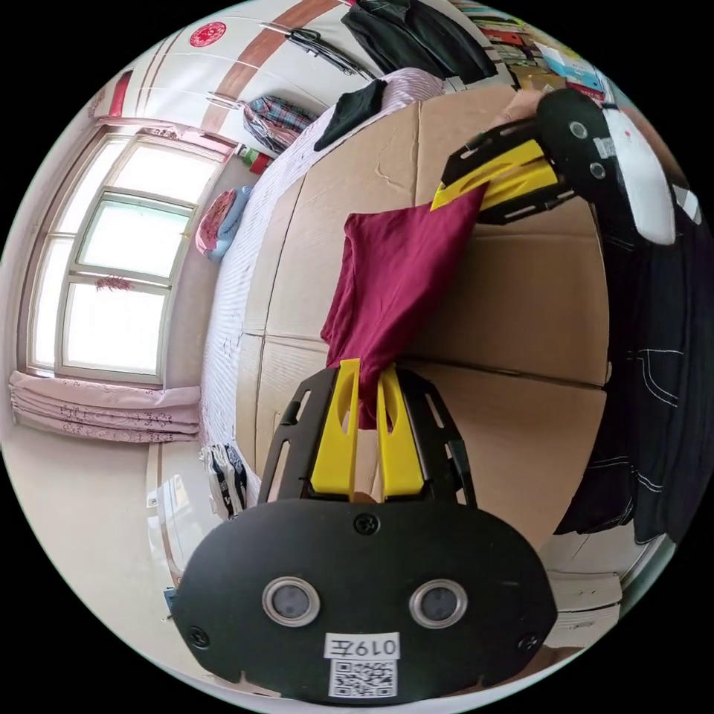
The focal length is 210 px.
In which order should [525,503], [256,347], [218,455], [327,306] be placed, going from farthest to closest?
1. [218,455]
2. [256,347]
3. [327,306]
4. [525,503]

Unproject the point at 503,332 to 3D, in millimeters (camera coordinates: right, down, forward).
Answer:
(170, -35, 216)

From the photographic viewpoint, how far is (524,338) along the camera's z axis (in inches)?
7.84

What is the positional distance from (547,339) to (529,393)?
6.5 cm

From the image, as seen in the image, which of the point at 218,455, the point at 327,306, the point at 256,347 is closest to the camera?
the point at 327,306

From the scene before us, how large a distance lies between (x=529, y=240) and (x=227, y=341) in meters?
1.470

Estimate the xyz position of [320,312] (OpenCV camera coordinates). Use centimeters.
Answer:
(-9.4, -11.5, 46.5)

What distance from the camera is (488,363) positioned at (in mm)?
227

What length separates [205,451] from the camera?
93.2cm

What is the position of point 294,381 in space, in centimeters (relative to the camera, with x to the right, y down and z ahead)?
(-17.3, 4.8, 52.3)

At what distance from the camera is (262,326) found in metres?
0.717

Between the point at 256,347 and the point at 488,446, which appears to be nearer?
the point at 488,446

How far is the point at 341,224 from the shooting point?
44.9cm

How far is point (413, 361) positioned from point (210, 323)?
2217 mm

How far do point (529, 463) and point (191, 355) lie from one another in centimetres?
272.2

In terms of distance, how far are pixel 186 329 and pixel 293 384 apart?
7.325ft

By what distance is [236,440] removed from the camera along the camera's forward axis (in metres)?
0.905

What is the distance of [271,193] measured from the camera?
40.12 inches

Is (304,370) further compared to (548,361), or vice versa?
(304,370)

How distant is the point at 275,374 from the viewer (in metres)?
0.610

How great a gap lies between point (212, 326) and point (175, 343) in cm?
65.0

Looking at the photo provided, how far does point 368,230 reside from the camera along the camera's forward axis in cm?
32.6
